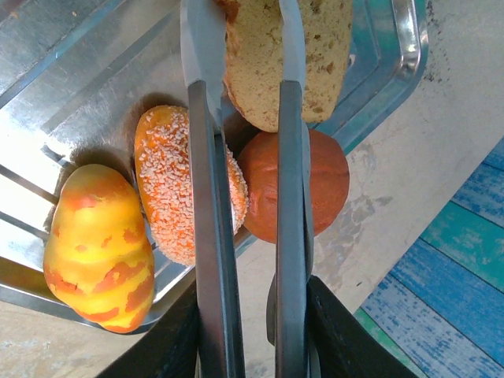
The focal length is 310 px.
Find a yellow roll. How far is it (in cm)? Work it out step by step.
Position in the image: (98, 245)
Edges: (49, 232), (153, 261)
Span in pixels = √((153 - 49)² + (261 - 232)²) = 108 px
Physical span ≈ 6.3 cm
Depth = focal length · physical span / span in pixels = 310 · 6.3 / 108 = 18.1 cm
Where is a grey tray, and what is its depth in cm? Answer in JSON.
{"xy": [87, 70], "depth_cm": 15.8}
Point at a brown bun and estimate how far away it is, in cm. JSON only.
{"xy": [327, 184], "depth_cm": 21.3}
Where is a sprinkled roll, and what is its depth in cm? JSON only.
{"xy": [165, 181], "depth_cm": 15.9}
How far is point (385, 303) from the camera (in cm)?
52.9
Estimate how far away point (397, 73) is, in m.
0.270
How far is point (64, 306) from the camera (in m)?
0.209
